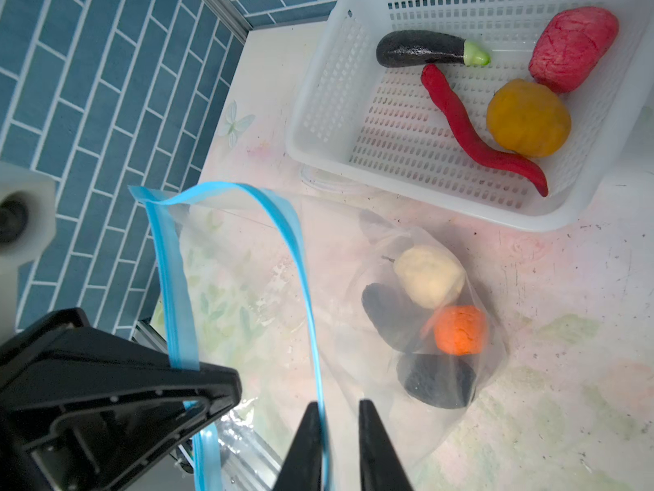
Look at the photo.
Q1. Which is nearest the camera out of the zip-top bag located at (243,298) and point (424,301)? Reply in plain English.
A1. In the comparison between the zip-top bag located at (243,298) and point (424,301), the closer to the camera is point (424,301).

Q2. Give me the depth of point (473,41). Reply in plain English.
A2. Measured from the camera, point (473,41) is 0.372 m away.

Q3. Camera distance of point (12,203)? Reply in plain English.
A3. Point (12,203) has a depth from the camera of 0.095 m.

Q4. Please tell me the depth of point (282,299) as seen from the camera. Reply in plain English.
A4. Looking through the camera, point (282,299) is about 0.484 m away.

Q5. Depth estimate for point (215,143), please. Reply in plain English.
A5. Point (215,143) lies at roughly 0.672 m from the camera.

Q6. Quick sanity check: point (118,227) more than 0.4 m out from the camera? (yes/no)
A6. yes

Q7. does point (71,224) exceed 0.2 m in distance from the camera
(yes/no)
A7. yes

